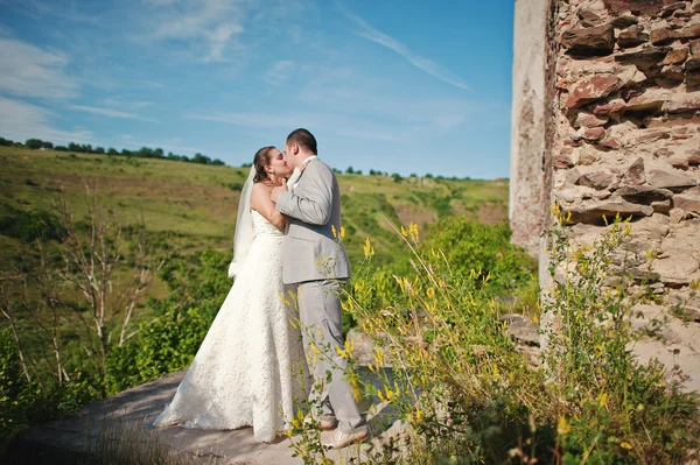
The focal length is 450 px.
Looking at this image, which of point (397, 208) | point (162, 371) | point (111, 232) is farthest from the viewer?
point (397, 208)

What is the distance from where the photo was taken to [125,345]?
733cm

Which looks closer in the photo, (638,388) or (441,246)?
(638,388)

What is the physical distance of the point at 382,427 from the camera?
7.57 feet

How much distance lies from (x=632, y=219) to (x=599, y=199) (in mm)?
284

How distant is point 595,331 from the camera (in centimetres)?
254

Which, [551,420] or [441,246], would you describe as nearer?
[551,420]

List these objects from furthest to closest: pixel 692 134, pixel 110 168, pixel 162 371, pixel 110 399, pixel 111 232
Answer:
1. pixel 110 168
2. pixel 111 232
3. pixel 162 371
4. pixel 110 399
5. pixel 692 134

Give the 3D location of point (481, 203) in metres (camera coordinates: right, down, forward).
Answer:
(5.70, -1.27, 19.38)

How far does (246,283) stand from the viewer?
3.85 meters

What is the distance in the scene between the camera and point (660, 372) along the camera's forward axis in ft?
9.27

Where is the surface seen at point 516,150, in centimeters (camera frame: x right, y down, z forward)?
(382, -187, 1025)

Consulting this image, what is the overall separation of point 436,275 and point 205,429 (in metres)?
2.39

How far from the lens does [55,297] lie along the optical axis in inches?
319

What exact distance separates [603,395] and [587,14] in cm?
304

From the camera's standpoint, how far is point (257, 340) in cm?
374

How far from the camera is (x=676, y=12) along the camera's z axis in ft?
11.0

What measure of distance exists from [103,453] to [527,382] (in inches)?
119

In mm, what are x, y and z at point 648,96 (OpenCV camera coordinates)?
(2308, -1057, 3457)

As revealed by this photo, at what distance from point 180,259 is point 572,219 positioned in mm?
13533

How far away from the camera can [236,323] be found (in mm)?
3854

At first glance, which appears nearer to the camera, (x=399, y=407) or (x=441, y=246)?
(x=399, y=407)

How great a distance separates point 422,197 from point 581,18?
19.8m
